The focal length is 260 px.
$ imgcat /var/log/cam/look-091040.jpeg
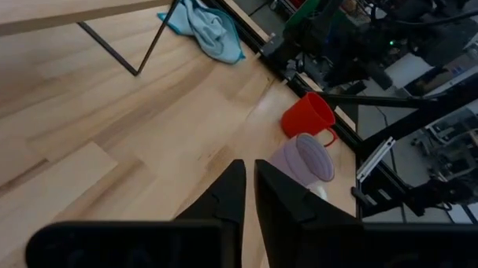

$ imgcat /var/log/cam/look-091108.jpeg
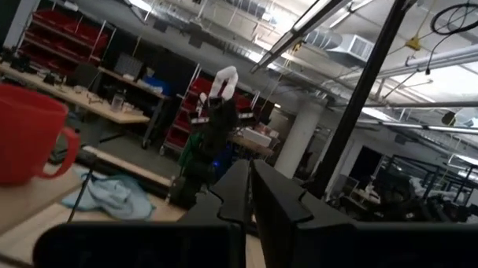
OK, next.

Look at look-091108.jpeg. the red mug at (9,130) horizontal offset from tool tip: Left: 22.2 centimeters
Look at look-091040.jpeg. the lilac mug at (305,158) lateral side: Right
